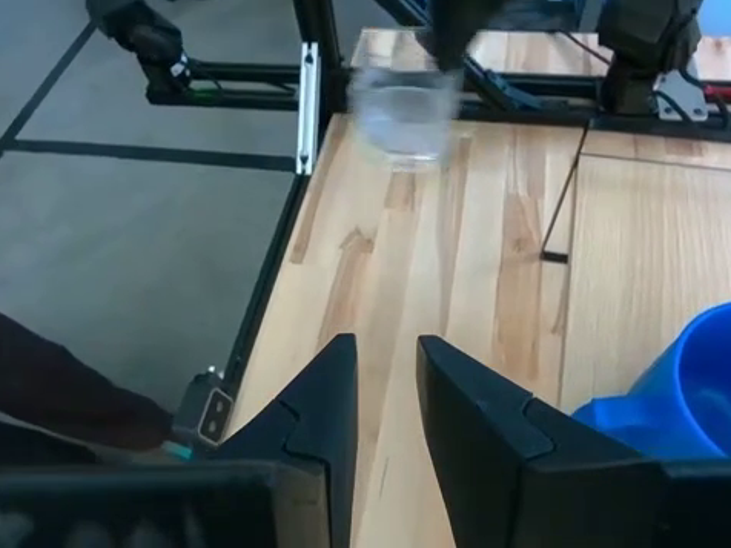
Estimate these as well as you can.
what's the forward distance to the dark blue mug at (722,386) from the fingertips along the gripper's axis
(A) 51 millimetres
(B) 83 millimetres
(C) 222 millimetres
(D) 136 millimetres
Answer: (D)
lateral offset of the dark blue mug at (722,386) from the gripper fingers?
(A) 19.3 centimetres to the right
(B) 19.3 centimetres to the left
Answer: (A)
